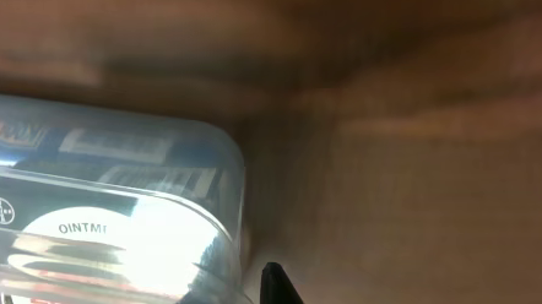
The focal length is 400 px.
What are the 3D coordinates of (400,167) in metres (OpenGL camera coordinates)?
(0.047, -0.006, -0.149)

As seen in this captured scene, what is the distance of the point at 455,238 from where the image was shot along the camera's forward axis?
159 mm

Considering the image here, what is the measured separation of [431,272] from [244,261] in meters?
0.07

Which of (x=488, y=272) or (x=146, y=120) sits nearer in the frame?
(x=146, y=120)

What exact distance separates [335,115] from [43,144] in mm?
100

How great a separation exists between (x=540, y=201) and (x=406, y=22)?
0.08 meters

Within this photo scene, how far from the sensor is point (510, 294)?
167mm

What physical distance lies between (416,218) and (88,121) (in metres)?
0.13

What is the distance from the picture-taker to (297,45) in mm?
135

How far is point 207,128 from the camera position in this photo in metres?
0.14

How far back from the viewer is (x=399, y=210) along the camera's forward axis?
0.16 meters

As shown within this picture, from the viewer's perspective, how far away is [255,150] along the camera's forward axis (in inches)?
5.84

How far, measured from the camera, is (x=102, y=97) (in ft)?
0.47

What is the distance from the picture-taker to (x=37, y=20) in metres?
0.13

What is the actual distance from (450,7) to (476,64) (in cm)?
2.1

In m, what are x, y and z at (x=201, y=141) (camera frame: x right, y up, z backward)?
(-0.024, 0.004, -0.134)

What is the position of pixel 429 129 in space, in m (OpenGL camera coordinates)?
(0.055, 0.008, -0.144)

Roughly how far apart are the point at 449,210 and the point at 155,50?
123 millimetres

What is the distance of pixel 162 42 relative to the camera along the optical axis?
13.6 centimetres

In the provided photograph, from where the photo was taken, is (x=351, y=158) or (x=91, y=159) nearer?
(x=91, y=159)
